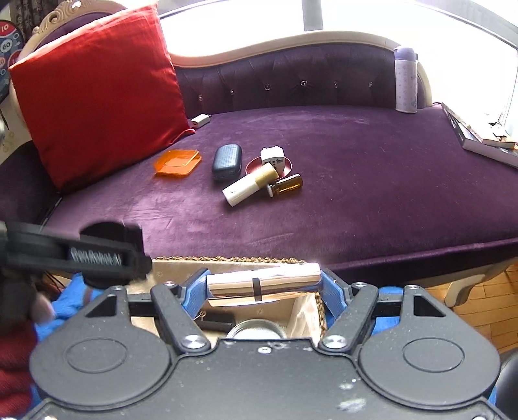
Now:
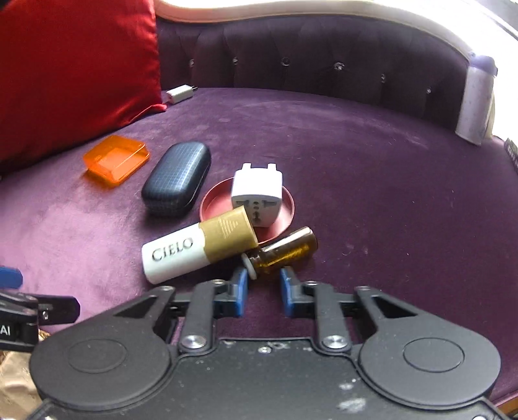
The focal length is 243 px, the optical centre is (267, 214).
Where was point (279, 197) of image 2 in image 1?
[283, 157]
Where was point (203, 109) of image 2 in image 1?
[222, 128]
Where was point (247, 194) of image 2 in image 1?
[269, 158]
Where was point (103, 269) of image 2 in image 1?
[196, 211]
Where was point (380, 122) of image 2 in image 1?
[336, 115]
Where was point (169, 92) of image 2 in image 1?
[193, 120]
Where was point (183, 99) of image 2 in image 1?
[203, 123]
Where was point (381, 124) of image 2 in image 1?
[337, 116]
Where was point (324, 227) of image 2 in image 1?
[308, 171]
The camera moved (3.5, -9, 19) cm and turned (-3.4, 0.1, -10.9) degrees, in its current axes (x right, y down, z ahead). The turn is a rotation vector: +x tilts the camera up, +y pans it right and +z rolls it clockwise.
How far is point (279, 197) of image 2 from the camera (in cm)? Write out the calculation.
Same point in image 1: (283, 157)
Lens distortion: small
Without the rotation = (283, 157) rotated by (3.4, -0.1, 10.9) degrees = (295, 146)
Shift in y = 146 - 197 = -51 px
Pixels from centre = 146 - 214 = -68 px
Depth = (focal length * move down - pixels from centre * move ahead) / shift = (243 * (-9) - (-68) * 19) / (-51) = (-2187 - (-1292)) / (-51) = -895 / (-51) = 17.5 cm
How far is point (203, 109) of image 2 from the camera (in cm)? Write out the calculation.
Same point in image 1: (222, 128)
Lens distortion: too large to triangulate
Depth by eye ~ 34.4 cm
